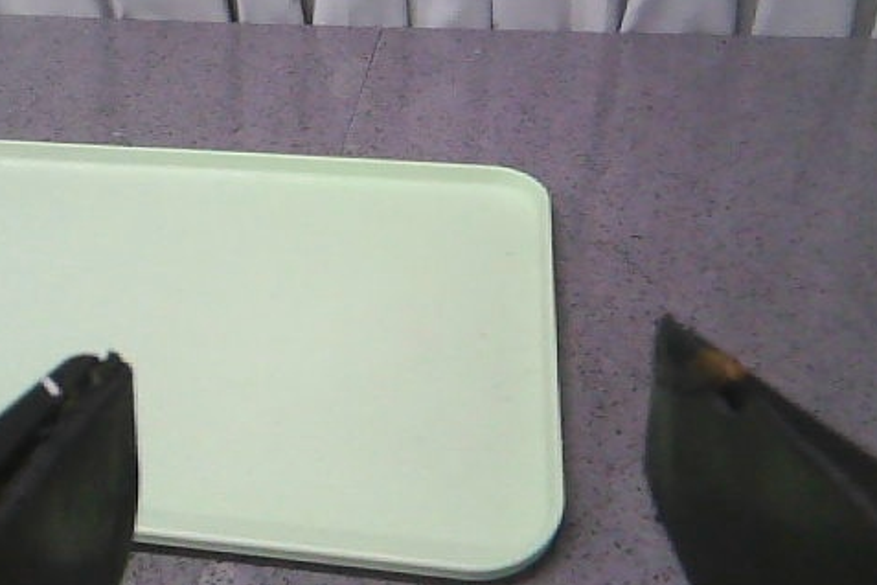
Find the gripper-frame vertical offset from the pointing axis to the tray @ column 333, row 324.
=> 0.152 m down
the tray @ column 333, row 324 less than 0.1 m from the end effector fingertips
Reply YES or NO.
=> NO
